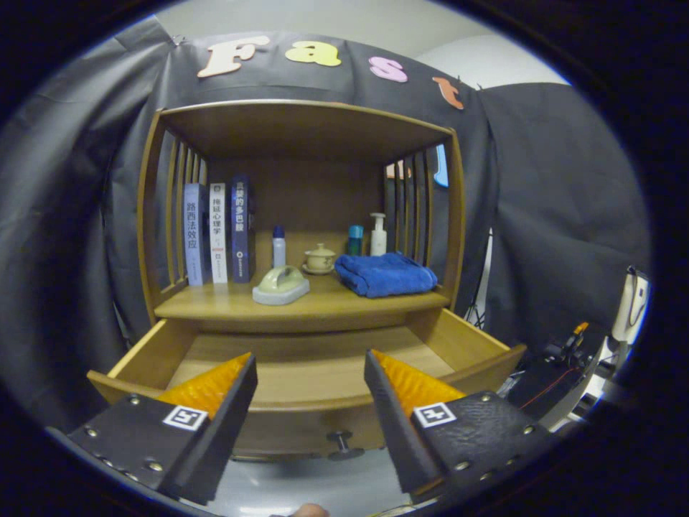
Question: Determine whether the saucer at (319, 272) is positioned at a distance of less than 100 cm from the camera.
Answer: Yes.

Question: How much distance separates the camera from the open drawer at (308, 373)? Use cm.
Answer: 34.7 cm.

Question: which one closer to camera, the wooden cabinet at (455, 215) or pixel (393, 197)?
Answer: The wooden cabinet at (455, 215).

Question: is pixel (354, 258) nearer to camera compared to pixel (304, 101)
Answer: No.

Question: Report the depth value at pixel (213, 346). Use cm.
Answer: 38.3 cm.

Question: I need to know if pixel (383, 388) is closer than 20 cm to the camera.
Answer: Yes.

